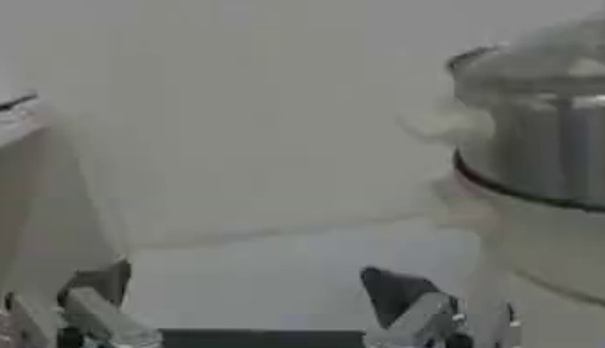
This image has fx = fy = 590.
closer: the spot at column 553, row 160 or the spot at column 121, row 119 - The spot at column 553, row 160
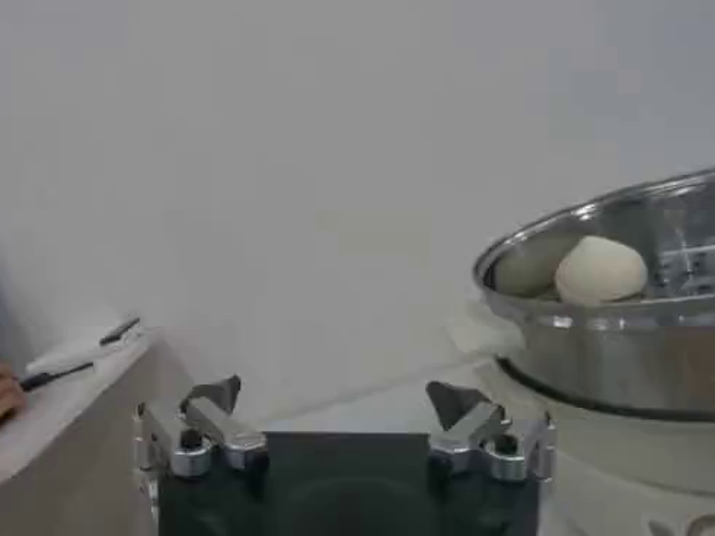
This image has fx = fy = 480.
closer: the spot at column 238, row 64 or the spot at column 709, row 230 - The spot at column 709, row 230
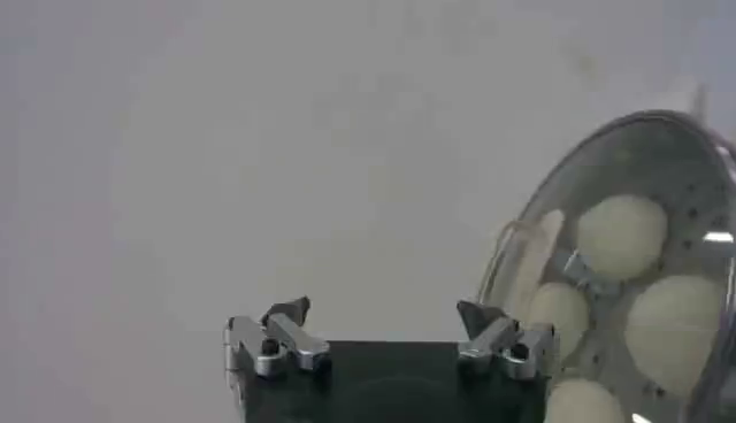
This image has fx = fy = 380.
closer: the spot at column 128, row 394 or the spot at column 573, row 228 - The spot at column 573, row 228
